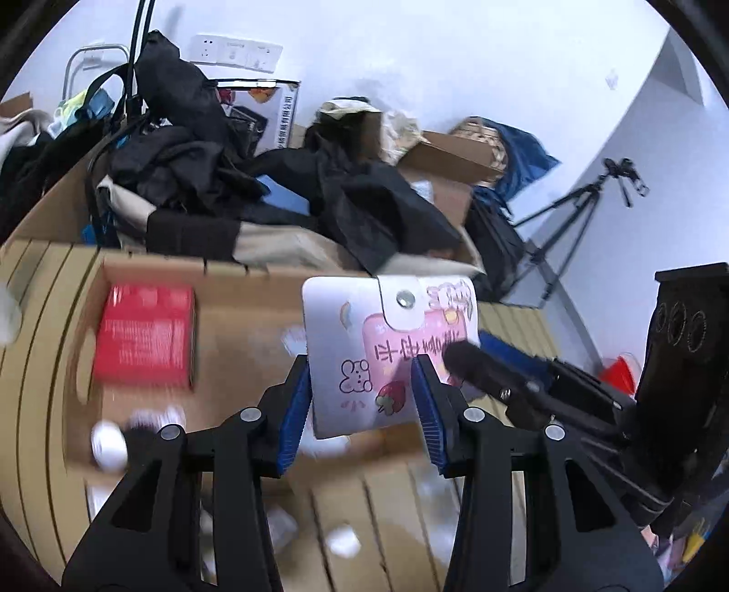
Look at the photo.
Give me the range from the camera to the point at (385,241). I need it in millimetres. approximately 429 millimetres
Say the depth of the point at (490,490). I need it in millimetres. approximately 48 millimetres
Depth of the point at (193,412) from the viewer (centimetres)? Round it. approximately 22 centimetres
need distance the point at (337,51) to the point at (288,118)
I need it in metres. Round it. approximately 0.24 metres
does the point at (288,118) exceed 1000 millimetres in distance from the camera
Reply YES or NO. NO
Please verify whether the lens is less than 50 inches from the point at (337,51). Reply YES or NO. YES
